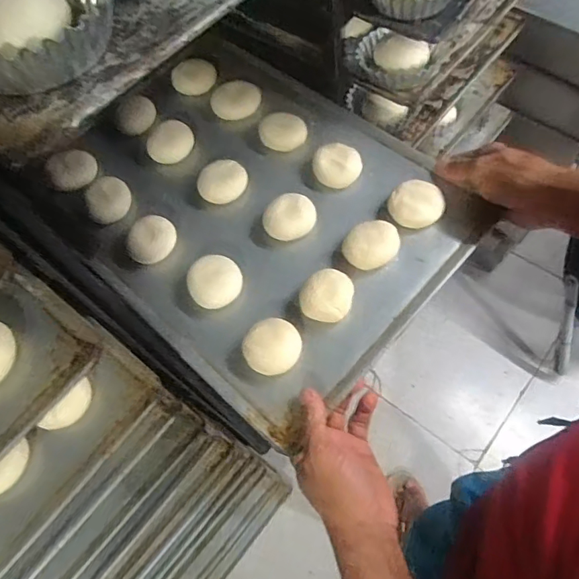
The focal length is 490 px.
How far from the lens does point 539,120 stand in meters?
0.929

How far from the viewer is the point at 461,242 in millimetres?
481

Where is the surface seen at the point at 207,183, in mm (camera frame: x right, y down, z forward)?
(-88, -114, 526)

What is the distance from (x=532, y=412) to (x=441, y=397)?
242 mm

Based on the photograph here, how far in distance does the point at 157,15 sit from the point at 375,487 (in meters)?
0.373

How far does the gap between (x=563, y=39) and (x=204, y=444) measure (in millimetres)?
843

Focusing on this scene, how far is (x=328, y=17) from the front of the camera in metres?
0.505

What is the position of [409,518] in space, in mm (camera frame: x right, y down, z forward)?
(280, 535, 1145)

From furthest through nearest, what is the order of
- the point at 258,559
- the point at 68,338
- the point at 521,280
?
the point at 521,280 > the point at 258,559 > the point at 68,338

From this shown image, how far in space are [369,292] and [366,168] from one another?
0.147 meters

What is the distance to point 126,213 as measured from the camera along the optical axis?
1.752 feet

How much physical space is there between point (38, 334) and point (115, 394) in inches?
3.35

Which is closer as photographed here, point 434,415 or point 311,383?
point 311,383

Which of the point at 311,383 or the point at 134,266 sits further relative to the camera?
the point at 134,266

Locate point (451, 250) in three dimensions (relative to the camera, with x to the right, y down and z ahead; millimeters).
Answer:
(158, -39, 480)

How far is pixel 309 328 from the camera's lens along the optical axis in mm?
467

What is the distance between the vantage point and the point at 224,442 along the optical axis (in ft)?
2.256

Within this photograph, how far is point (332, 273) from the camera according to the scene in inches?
17.95

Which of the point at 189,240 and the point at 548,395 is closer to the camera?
the point at 189,240

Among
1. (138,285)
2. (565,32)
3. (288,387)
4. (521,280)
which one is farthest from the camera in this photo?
(521,280)

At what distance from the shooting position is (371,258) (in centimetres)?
46.7

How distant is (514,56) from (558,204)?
0.563 m

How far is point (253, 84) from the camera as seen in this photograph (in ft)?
1.965
